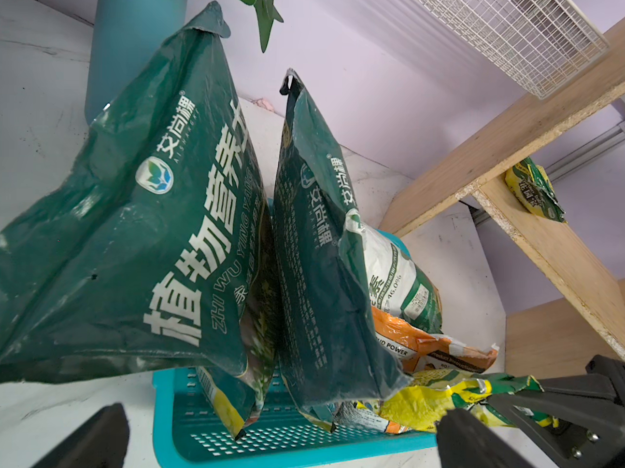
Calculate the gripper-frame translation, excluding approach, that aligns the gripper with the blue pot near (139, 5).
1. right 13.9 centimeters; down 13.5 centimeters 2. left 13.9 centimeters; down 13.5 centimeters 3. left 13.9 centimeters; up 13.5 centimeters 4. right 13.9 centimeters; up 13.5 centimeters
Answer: 3. left 13.9 centimeters; up 13.5 centimeters
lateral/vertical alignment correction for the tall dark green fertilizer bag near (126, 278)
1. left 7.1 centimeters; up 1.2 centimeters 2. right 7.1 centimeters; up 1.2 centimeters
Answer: 1. left 7.1 centimeters; up 1.2 centimeters
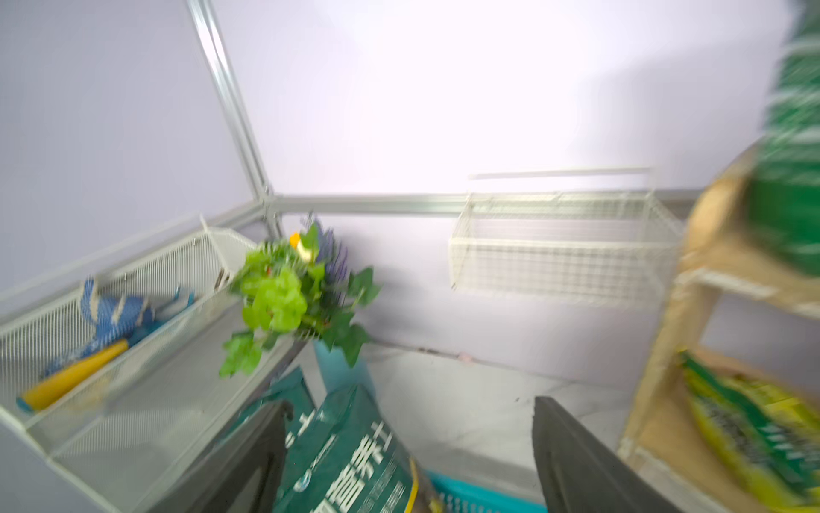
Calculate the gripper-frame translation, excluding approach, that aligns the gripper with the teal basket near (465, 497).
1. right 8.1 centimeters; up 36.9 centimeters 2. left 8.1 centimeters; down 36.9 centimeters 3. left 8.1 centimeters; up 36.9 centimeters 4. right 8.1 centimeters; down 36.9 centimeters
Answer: 4. right 8.1 centimeters; down 36.9 centimeters
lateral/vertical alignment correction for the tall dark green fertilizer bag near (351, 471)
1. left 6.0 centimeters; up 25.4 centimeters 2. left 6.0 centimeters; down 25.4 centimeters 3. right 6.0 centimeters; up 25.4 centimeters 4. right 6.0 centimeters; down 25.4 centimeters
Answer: 2. left 6.0 centimeters; down 25.4 centimeters
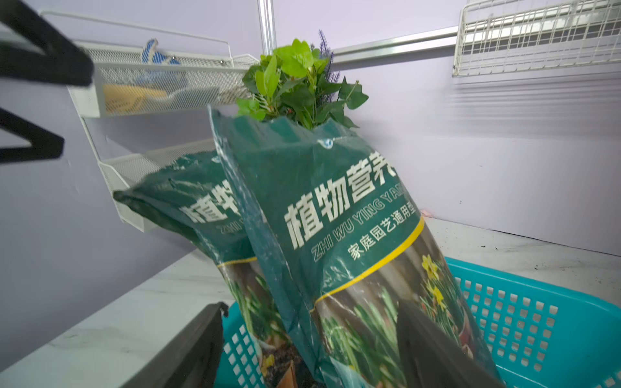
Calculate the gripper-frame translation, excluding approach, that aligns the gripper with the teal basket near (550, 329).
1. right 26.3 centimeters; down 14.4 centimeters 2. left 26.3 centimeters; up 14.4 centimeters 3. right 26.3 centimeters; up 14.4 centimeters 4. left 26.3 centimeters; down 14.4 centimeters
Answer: 1. right 26.3 centimeters; down 14.4 centimeters
